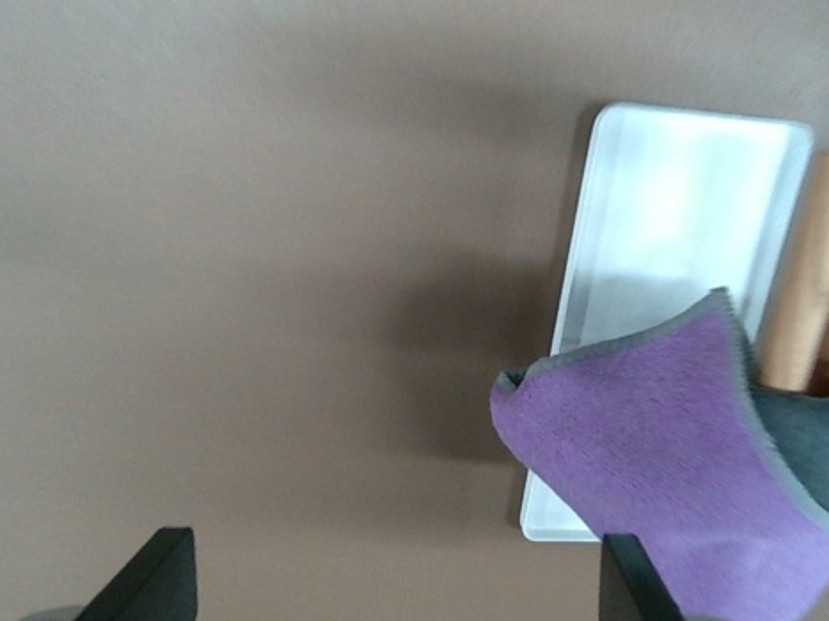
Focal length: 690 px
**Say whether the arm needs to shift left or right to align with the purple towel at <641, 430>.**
right

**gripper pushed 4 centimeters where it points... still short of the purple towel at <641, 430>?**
yep

